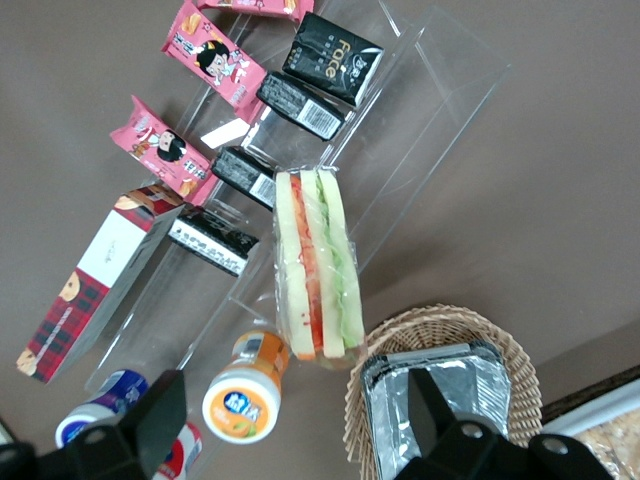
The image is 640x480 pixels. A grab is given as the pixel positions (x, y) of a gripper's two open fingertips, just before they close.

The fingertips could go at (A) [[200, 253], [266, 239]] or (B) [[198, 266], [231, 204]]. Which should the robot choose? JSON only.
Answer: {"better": "B", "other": "blocked"}

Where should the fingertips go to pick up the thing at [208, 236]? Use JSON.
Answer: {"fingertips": [[205, 194], [230, 279]]}

